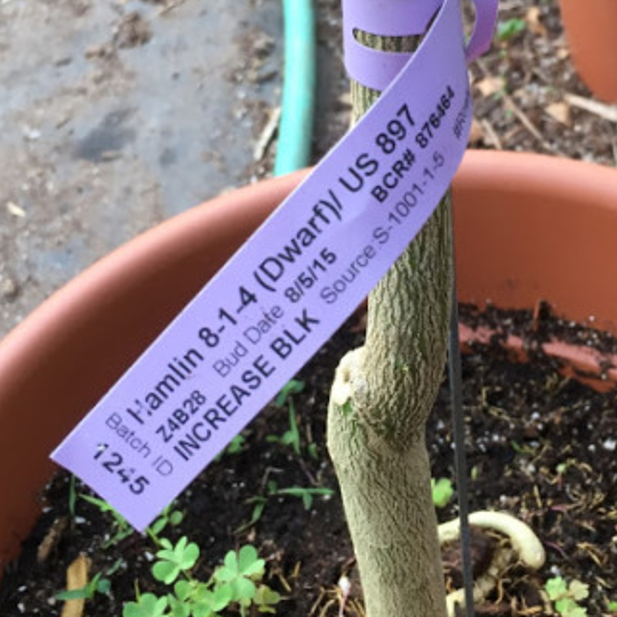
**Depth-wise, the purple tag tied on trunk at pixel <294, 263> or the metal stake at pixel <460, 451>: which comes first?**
The purple tag tied on trunk

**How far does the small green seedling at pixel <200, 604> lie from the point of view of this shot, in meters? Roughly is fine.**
Roughly 0.42 m

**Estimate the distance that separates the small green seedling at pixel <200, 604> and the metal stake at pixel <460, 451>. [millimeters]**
Roughly 114 mm

